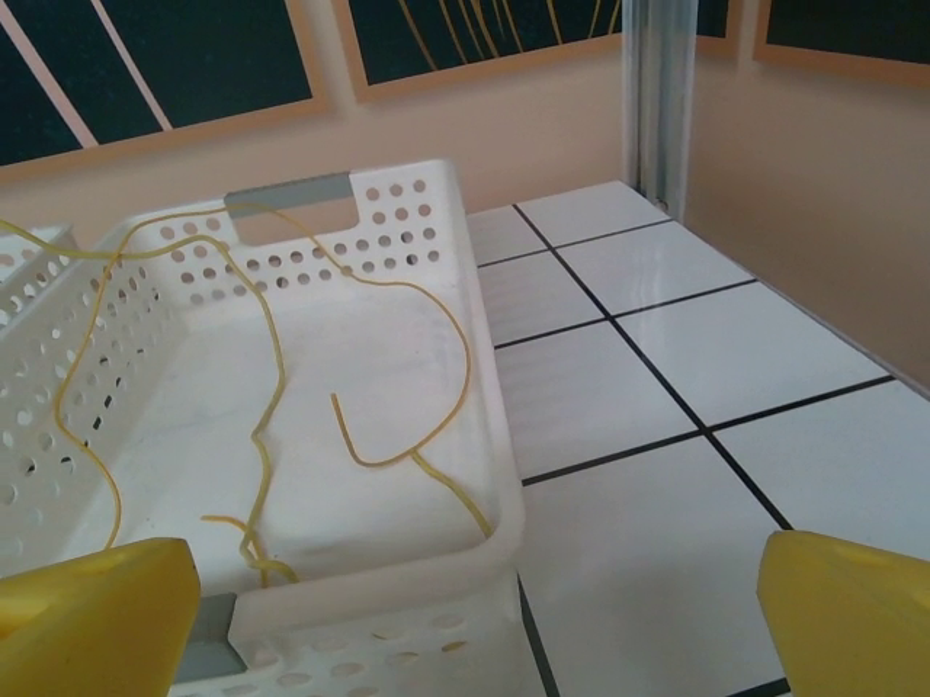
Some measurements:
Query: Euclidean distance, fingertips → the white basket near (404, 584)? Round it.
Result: 3 cm.
